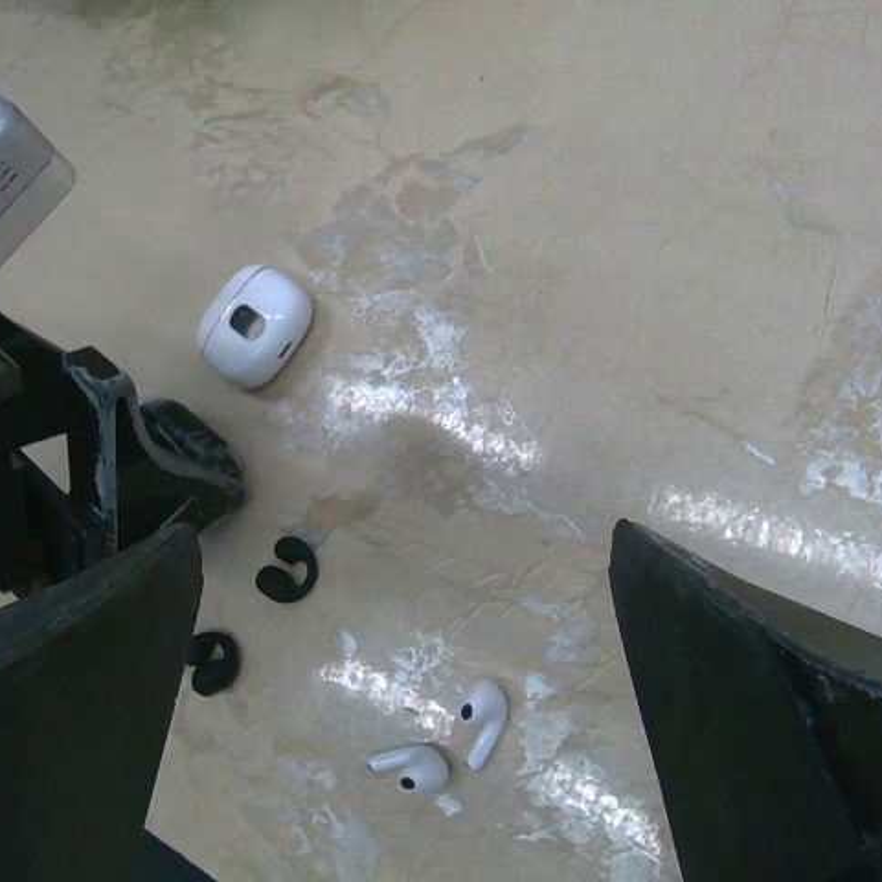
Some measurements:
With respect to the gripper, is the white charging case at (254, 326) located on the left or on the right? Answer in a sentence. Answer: To reach the white charging case, the hand has to go left.
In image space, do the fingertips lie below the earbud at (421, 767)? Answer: No.
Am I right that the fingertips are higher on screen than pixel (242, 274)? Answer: No.
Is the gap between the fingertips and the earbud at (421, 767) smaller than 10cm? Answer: no
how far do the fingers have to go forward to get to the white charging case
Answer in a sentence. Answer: The gripper's remaining advance to be level with the white charging case is 15.9cm.
